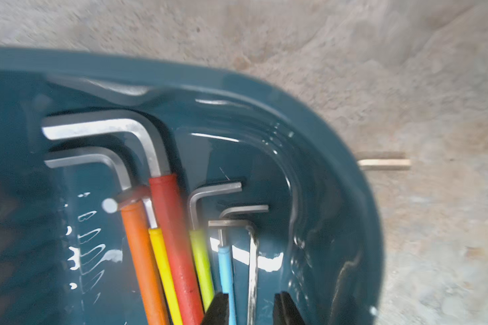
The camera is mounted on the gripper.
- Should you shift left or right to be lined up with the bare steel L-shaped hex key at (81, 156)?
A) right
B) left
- B
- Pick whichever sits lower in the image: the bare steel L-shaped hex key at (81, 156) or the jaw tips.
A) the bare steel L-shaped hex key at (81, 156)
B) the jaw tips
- B
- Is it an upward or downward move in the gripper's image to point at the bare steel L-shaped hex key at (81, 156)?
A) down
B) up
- B
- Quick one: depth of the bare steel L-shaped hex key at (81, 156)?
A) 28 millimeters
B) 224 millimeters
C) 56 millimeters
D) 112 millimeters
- D
